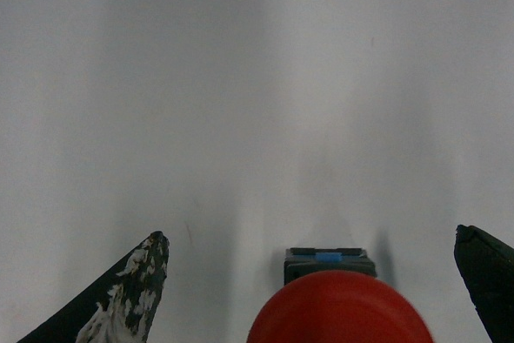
**Sideways move to line up with the red button, please.**
right: 0.4 centimetres

**distance camera the red button**
roughly 7.8 centimetres

